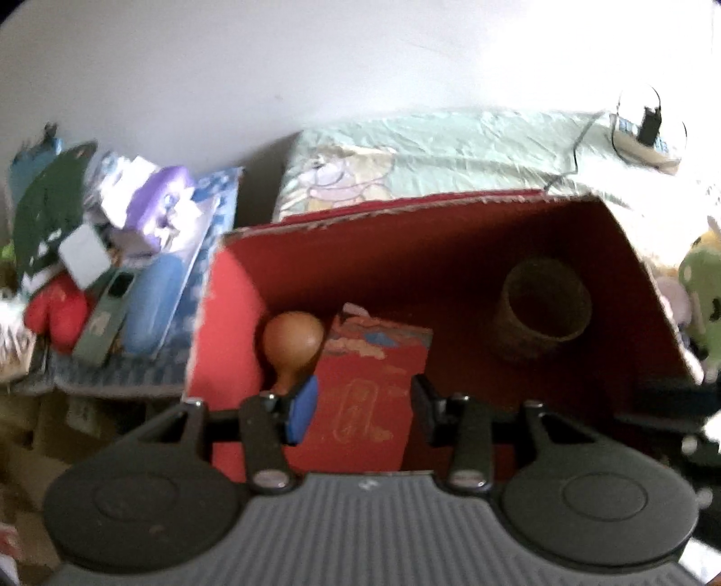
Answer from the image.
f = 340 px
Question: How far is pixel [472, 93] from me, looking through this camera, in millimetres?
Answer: 498 millimetres, roughly.

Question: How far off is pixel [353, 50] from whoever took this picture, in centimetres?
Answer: Estimated at 42.9 centimetres.

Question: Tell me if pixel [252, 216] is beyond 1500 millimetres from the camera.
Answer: nope

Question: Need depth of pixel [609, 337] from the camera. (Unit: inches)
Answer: Around 8.2 inches.

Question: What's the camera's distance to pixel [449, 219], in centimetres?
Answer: Looks like 22.1 centimetres.

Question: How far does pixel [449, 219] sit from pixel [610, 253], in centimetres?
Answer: They're about 12.7 centimetres apart.

